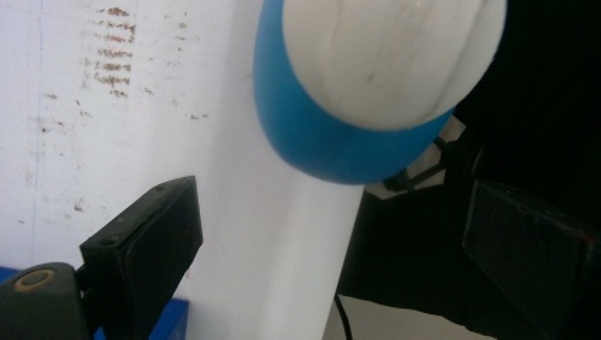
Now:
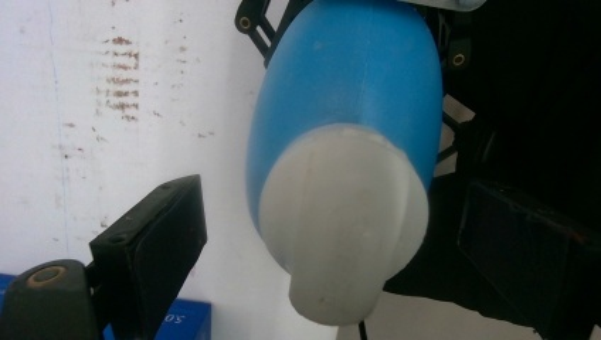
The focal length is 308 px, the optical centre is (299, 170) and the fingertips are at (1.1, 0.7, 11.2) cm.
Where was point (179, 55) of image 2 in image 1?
[178, 32]
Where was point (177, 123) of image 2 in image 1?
[170, 103]
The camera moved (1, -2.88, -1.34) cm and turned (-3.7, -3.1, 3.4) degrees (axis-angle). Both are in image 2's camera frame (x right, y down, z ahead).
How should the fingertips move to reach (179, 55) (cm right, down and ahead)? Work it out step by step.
Same point in image 1: (178, 32)
Lens distortion: small
Corrected for the turn = (178, 32) rotated by (3.7, 3.1, -3.4) degrees = (185, 18)
Shift in y = 18 - 55 = -37 px
Pixels from centre = 18 - 170 = -152 px
Depth = (focal length * move down - pixels from centre * move ahead) / shift = (308 * (-2.88) - (-152) * (-1.34)) / (-37) = (-887.04 - 203.68) / (-37) = -1090.72 / (-37) = 29.5 cm
Right of the camera = (x - centre x) * depth / focal length = (179 - 299) * 29.5 / 308 = -11.5 cm
Down from the camera = (y - centre y) * depth / focal length = (55 - 170) * 29.5 / 308 = -11.0 cm
Offset = (right, down, depth) - fingertips = (-11.5, -11.0, 29.5) - (1.1, 0.7, 11.2) = (-12.6, -11.7, 18.3) cm
Would the fingertips close on that exact spot? no
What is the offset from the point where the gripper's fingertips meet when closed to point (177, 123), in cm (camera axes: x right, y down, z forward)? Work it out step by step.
Same point in image 1: (170, 103)
Lens distortion: small
Corrected for the turn = (170, 103) rotated by (3.7, 3.1, -3.4) degrees = (183, 91)
Shift in y = 91 - 123 = -32 px
Pixels from centre = 91 - 170 = -79 px
Depth = (focal length * move down - pixels from centre * move ahead) / shift = (308 * (-2.88) - (-79) * (-1.34)) / (-32) = (-887.04 - 105.86) / (-32) = -992.9 / (-32) = 31.0 cm
Right of the camera = (x - centre x) * depth / focal length = (177 - 299) * 31.0 / 308 = -12.3 cm
Down from the camera = (y - centre y) * depth / focal length = (123 - 170) * 31.0 / 308 = -4.7 cm
Offset = (right, down, depth) - fingertips = (-12.3, -4.7, 31.0) - (1.1, 0.7, 11.2) = (-13.4, -5.4, 19.8) cm
Would the fingertips close on that exact spot? no
